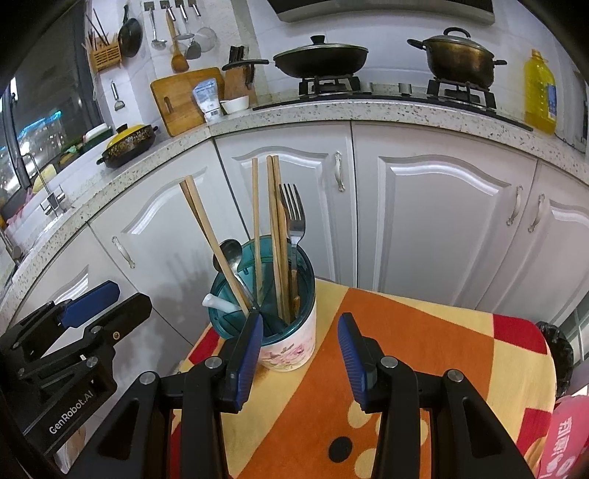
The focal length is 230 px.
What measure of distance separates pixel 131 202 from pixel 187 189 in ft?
1.445

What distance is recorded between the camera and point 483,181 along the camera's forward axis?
34.5 cm

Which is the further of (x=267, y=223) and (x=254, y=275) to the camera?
(x=267, y=223)

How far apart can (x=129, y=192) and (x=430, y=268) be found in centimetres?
85.2

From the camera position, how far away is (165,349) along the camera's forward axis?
25.41 inches

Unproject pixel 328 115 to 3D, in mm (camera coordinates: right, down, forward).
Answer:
(68, -313, 412)

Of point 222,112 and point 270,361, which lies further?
point 222,112

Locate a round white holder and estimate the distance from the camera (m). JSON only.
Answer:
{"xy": [291, 346], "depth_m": 0.220}

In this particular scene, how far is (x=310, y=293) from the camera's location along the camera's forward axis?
0.220m

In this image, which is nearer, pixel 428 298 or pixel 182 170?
pixel 182 170

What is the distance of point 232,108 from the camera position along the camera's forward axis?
0.722 m

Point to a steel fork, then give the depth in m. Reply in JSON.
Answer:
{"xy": [293, 214], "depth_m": 0.233}

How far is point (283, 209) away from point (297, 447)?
279mm

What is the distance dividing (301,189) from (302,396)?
53.1 centimetres

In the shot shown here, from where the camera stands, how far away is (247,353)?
0.089 m

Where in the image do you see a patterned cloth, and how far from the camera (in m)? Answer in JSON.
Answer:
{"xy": [423, 350], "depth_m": 0.261}

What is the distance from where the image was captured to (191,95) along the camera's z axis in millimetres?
703

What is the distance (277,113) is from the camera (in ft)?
1.505

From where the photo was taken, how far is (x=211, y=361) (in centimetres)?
7.9

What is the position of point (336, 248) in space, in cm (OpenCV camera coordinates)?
(12.7, -4.2, 72.4)
